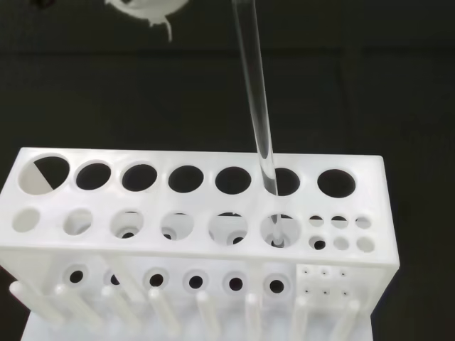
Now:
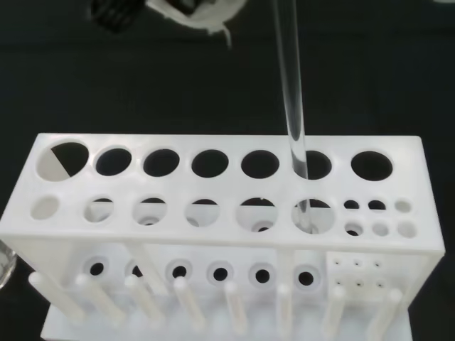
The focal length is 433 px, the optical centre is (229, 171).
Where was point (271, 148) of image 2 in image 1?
[243, 165]
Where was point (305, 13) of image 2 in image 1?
[283, 28]
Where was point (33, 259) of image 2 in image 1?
[14, 268]
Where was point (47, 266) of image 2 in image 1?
[28, 274]
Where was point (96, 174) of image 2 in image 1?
[76, 188]
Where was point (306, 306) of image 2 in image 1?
[275, 313]
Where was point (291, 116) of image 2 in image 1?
[260, 139]
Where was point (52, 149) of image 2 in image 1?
[34, 162]
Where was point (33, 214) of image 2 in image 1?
[14, 226]
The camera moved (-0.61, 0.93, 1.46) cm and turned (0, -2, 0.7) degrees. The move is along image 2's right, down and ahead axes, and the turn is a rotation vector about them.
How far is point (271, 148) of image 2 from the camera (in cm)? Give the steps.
Same point in image 1: (243, 165)
Lens distortion: small
Corrected for the turn = (243, 165) rotated by (0, 2, -0.7) degrees = (258, 165)
Parallax in y = 165 - 148 = 17 px
Pixels from centre = 165 - 171 = -6 px
Depth = (focal length * move down - pixels from centre * move ahead) / parallax = (433 * 0.93 - (-6) * 1.46) / 17 = (402.69 - (-8.76)) / 17 = 411.45 / 17 = 24.2 cm
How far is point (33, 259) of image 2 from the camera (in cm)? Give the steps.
Same point in image 1: (14, 268)
Lens distortion: small
Corrected for the turn = (14, 268) rotated by (0, 2, -0.7) degrees = (34, 269)
Parallax in y = 269 - 259 = 10 px
Pixels from centre = 269 - 171 = 98 px
Depth = (focal length * move down - pixels from centre * move ahead) / parallax = (433 * 0.93 - 98 * 1.46) / 10 = (402.69 - 143.08) / 10 = 259.61 / 10 = 26.0 cm
